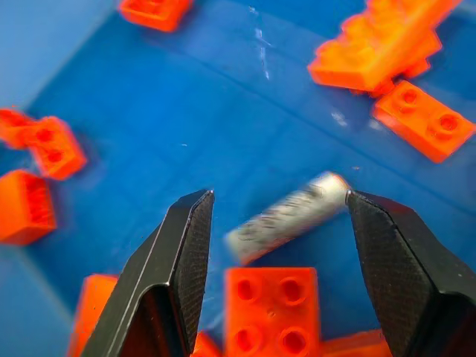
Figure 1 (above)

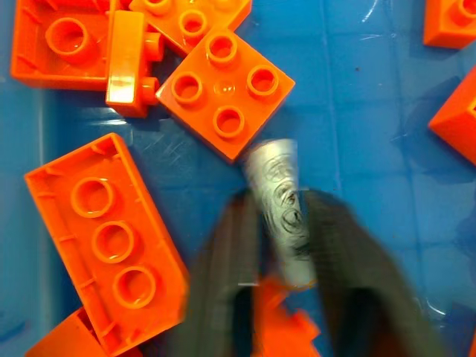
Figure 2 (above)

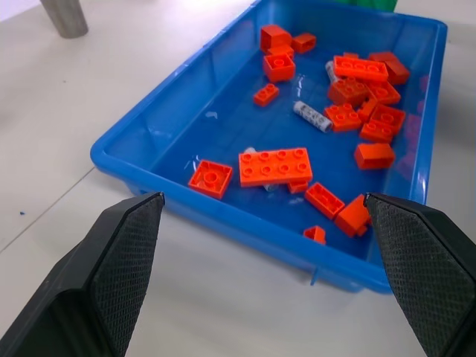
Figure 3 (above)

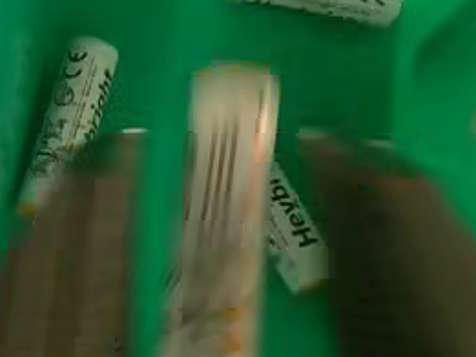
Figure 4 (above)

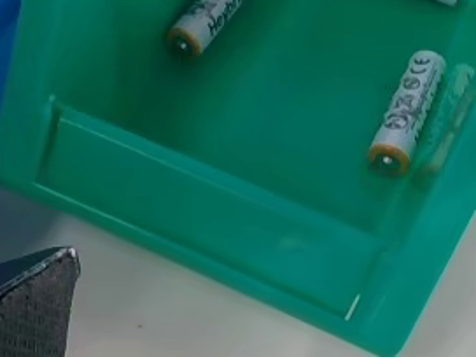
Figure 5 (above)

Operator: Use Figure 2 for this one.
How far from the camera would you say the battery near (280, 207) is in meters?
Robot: 0.09 m
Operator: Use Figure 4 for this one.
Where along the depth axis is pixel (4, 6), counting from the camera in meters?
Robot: 0.12 m
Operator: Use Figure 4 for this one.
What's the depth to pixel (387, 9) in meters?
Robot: 0.22 m
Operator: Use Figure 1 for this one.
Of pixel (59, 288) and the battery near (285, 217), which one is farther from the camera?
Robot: pixel (59, 288)
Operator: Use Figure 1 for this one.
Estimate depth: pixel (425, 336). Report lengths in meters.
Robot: 0.06 m
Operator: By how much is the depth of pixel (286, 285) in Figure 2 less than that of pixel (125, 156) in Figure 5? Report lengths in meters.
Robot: 0.09 m
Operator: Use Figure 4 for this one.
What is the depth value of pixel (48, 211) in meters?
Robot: 0.07 m
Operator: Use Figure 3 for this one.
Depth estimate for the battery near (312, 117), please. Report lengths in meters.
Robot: 0.30 m
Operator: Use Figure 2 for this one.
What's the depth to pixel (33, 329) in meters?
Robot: 0.09 m
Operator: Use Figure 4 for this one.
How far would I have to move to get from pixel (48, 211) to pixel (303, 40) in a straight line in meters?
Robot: 0.16 m
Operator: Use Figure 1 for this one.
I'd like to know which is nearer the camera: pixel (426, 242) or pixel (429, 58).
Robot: pixel (426, 242)
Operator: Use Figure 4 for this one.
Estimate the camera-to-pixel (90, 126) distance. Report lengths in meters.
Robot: 0.19 m
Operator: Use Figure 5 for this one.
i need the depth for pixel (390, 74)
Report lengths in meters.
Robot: 0.26 m
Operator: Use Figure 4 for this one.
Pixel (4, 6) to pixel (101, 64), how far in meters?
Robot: 0.07 m
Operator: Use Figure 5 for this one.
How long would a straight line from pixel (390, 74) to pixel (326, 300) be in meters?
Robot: 0.12 m
